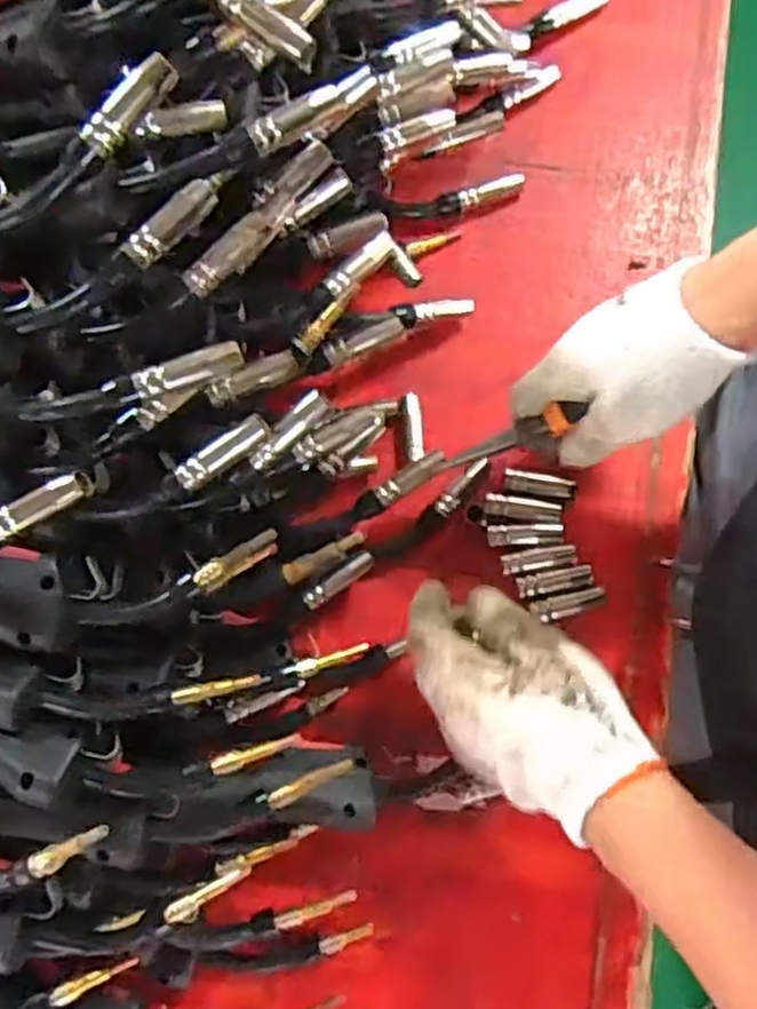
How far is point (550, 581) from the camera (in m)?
0.555
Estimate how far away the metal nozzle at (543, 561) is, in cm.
56.5
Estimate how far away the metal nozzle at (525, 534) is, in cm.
56.7
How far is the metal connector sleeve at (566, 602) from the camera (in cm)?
55.9
